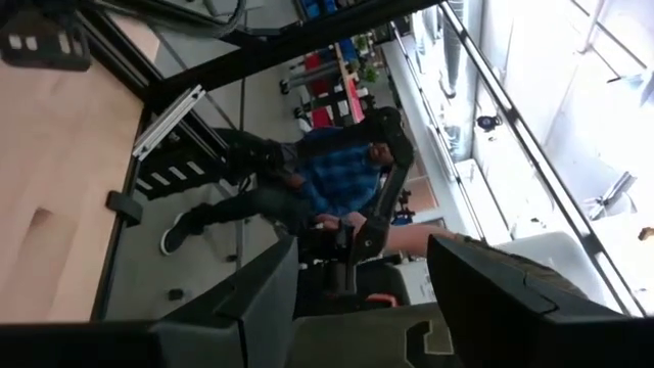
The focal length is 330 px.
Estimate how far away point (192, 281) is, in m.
1.802
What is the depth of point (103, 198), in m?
0.427
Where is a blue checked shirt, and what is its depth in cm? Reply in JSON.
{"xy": [339, 174], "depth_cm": 187.4}
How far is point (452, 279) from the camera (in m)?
0.088
